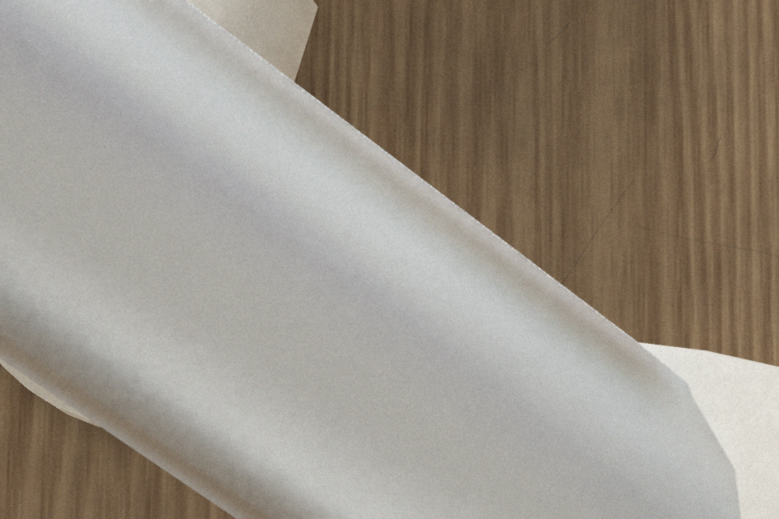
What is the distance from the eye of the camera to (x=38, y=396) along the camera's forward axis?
73.5 centimetres

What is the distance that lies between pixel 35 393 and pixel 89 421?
0.77 inches

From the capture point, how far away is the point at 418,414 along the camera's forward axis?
15.49 inches

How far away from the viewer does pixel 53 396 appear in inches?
28.18

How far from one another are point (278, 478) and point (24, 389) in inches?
14.34

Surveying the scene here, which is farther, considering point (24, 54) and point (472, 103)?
point (472, 103)

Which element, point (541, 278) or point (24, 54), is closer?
point (24, 54)

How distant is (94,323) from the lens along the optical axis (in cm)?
38.1

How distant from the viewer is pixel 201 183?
0.379 m

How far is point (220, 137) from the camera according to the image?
382 millimetres

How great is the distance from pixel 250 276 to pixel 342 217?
0.064ft

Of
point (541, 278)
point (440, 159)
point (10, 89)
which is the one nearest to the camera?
point (10, 89)

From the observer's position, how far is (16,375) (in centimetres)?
71.8

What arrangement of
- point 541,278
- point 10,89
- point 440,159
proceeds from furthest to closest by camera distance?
point 440,159
point 541,278
point 10,89

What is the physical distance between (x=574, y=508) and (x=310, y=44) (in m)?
0.384

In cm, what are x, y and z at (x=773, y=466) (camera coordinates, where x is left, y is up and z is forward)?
(-6.8, -3.7, 41.9)

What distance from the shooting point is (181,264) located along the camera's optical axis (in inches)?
14.90

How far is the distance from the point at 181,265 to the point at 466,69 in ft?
1.301

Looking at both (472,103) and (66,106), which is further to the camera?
(472,103)

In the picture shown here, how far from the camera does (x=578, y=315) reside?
1.374 ft

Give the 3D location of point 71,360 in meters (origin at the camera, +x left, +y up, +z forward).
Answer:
(0.052, -0.017, 0.389)

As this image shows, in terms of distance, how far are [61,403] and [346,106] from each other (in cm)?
13.5

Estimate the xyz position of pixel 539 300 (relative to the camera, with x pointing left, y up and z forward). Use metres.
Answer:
(-0.026, -0.007, 0.413)
